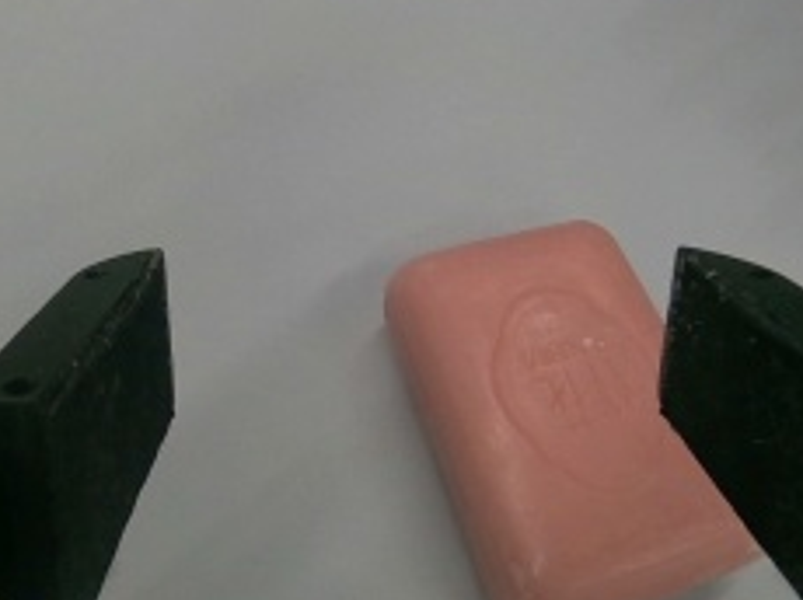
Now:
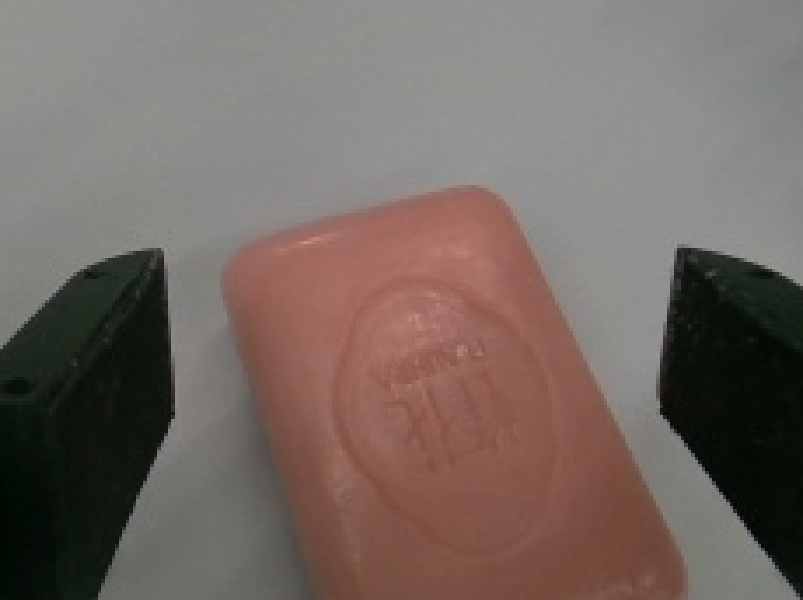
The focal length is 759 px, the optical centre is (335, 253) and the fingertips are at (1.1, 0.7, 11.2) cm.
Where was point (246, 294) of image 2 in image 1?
[410, 299]
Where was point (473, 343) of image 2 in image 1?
[596, 336]
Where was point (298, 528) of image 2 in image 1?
[460, 477]
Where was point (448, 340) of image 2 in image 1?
[577, 333]
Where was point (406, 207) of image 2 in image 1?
[535, 234]
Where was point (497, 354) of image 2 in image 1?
[615, 344]
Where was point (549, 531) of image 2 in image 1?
[667, 477]
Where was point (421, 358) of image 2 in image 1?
[557, 346]
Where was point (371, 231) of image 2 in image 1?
[510, 251]
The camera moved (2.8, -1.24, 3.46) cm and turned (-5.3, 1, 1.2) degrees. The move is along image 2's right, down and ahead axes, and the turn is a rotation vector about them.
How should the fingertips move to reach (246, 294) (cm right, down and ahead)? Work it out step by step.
Same point in image 1: (410, 299)
Lens distortion: small
Corrected for the turn = (410, 299) rotated by (5.3, -1, -1.2) degrees = (397, 227)
Disparity in x = 397 - 246 = 151 px
Pixels from centre = 397 - 335 = 62 px
Depth = (focal length * move right - pixels from centre * move ahead) / disparity = (759 * 2.8 - 62 * 3.46) / 151 = (2125.2 - 214.52) / 151 = 1910.68 / 151 = 12.7 cm
Right of the camera = (x - centre x) * depth / focal length = (246 - 335) * 12.7 / 759 = -1.5 cm
Down from the camera = (y - centre y) * depth / focal length = (294 - 253) * 12.7 / 759 = 0.7 cm
From the fingertips = (right, down, depth) - fingertips = (-1.5, 0.7, 12.7) - (1.1, 0.7, 11.2) = (-2.6, 0.0, 1.5) cm
If I closed now, would that point be between the fingertips? maybe
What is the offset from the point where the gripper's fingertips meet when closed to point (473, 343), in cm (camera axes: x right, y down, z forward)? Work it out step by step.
Same point in image 1: (596, 336)
Lens distortion: small
Corrected for the turn = (596, 336) rotated by (5.3, -1, -1.2) degrees = (581, 260)
Disparity in x = 581 - 473 = 108 px
Pixels from centre = 581 - 335 = 246 px
Depth = (focal length * move right - pixels from centre * move ahead) / disparity = (759 * 2.8 - 246 * 3.46) / 108 = (2125.2 - 851.16) / 108 = 1274.04 / 108 = 11.8 cm
Right of the camera = (x - centre x) * depth / focal length = (473 - 335) * 11.8 / 759 = 2.1 cm
Down from the camera = (y - centre y) * depth / focal length = (343 - 253) * 11.8 / 759 = 1.4 cm
From the fingertips = (right, down, depth) - fingertips = (2.1, 1.4, 11.8) - (1.1, 0.7, 11.2) = (1.0, 0.7, 0.6) cm
If I closed now, would that point be between the fingertips? yes
